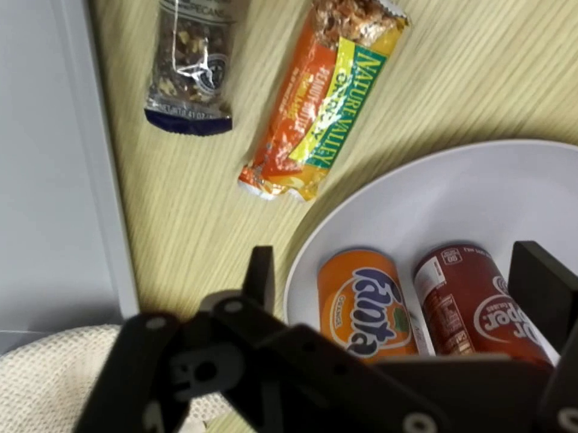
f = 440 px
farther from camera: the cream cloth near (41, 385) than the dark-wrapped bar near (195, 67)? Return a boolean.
true

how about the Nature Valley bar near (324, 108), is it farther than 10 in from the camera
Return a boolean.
false

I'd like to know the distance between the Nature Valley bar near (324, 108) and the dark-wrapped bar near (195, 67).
around 2.5 in

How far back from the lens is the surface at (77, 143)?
around 9.9 in

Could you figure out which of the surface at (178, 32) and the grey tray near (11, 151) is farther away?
the grey tray near (11, 151)

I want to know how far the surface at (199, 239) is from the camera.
around 11.7 in

